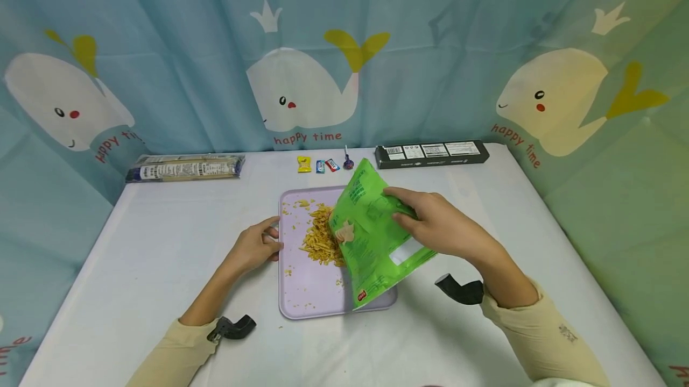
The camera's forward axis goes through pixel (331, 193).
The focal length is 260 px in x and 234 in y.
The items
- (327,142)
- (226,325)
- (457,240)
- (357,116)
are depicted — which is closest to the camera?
(457,240)

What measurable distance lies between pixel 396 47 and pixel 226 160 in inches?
18.31

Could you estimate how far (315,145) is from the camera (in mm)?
702

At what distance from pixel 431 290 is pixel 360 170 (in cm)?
27.7

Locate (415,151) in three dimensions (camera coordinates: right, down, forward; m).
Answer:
(0.216, -0.120, 0.657)

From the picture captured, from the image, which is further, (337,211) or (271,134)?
(271,134)

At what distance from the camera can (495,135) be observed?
72.4 centimetres

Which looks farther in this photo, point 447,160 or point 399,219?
point 447,160

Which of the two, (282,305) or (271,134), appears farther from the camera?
(271,134)

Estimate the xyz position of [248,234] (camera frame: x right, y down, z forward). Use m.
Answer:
(-0.152, 0.083, 0.467)

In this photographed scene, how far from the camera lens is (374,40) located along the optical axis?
1.502 ft

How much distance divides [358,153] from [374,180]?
0.31m

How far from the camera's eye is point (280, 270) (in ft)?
1.65

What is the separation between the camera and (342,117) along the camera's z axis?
621 mm

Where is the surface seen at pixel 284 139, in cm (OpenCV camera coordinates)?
(-12.2, -15.5, 66.9)

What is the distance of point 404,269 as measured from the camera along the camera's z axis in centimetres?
34.0

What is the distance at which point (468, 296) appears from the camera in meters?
0.33

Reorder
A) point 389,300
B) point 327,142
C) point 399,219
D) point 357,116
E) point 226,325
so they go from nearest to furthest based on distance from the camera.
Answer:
1. point 399,219
2. point 226,325
3. point 389,300
4. point 357,116
5. point 327,142

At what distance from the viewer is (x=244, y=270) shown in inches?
16.90

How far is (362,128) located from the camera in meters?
0.66

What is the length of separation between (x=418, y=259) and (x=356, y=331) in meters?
0.21

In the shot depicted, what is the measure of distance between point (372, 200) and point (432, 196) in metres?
0.11

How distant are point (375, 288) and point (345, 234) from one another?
125 millimetres
